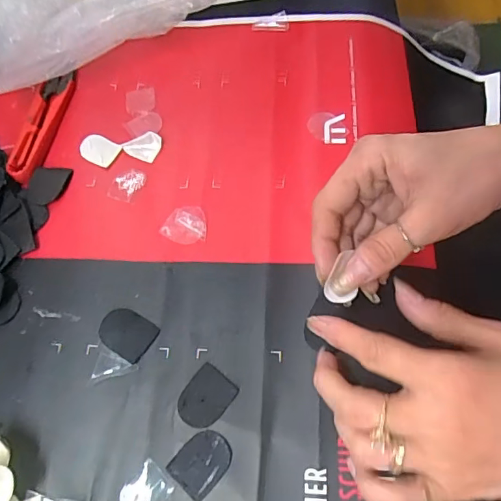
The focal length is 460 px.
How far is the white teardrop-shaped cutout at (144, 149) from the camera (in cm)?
35.2
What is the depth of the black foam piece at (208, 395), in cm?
27.8
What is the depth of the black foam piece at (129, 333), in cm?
29.7
